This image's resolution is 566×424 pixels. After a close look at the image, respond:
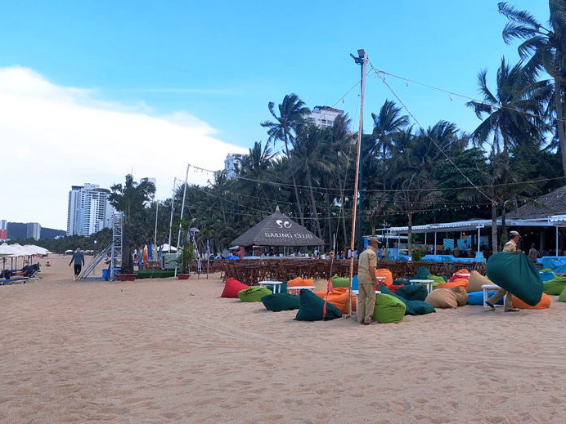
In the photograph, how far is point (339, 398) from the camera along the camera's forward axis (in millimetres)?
4430

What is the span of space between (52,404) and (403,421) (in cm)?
283

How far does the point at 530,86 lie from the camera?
2938 cm

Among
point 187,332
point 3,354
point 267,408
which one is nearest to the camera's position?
point 267,408

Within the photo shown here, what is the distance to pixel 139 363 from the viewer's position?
19.9ft

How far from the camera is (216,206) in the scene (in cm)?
5443

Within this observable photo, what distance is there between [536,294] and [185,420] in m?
7.17

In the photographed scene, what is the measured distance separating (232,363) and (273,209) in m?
40.7

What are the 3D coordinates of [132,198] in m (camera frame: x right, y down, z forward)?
(-12.59, -1.10, 48.40)

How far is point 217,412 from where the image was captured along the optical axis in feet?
13.9

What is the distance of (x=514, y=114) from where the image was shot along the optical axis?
102 feet

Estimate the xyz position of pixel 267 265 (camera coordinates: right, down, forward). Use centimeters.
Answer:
(-49, 169, 1760)

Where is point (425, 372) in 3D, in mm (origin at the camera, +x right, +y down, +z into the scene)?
(1334, 1500, 5117)

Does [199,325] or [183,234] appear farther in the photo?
[183,234]

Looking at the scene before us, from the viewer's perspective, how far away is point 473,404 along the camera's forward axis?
13.4 ft

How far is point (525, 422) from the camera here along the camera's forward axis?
364cm

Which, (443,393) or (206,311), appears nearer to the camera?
(443,393)

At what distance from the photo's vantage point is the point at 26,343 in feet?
24.7

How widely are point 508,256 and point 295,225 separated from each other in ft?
41.2

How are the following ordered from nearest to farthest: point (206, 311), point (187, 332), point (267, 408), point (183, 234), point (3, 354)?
point (267, 408)
point (3, 354)
point (187, 332)
point (206, 311)
point (183, 234)

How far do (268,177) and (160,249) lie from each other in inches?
547

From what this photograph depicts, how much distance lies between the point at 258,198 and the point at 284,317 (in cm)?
3721

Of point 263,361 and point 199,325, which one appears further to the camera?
point 199,325
